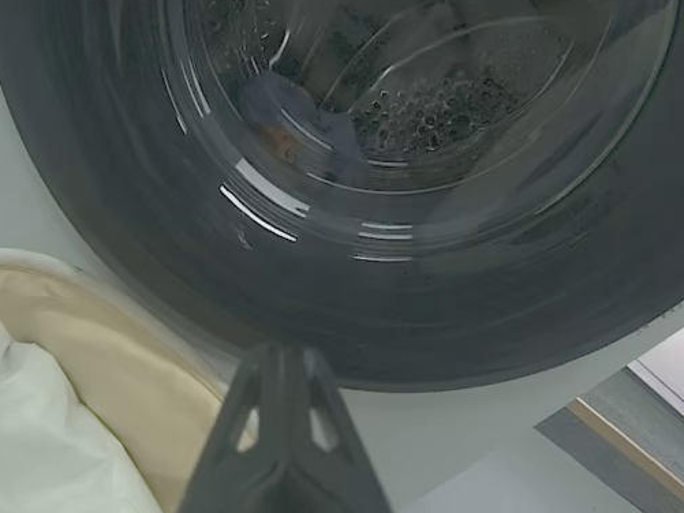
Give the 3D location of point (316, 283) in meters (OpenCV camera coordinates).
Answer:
(-0.020, 0.020, 0.485)

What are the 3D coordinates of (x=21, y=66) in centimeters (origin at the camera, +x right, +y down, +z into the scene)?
(-20.4, -12.1, 41.6)

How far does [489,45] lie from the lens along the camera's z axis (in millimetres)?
454

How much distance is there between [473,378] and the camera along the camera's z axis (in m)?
0.49

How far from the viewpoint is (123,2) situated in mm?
419

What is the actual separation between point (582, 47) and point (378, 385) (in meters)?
0.27

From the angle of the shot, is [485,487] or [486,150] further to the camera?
[485,487]

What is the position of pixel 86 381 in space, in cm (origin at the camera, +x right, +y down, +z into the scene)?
(-21.3, 10.4, 53.9)

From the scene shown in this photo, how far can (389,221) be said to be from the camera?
510 millimetres

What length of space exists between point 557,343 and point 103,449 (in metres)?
0.36

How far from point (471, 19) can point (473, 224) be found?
0.463 ft

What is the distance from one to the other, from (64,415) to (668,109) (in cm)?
48.4

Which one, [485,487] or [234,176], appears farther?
[485,487]

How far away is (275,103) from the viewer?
0.49 metres

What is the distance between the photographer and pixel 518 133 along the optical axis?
1.549 ft

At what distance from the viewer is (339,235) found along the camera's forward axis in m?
0.50

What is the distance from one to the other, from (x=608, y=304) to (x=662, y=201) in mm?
75

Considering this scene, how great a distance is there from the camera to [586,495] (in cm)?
130.7

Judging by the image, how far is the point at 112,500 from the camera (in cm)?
51.8

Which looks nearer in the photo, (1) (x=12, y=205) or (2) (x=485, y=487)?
(1) (x=12, y=205)

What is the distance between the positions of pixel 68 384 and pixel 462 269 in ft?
1.08
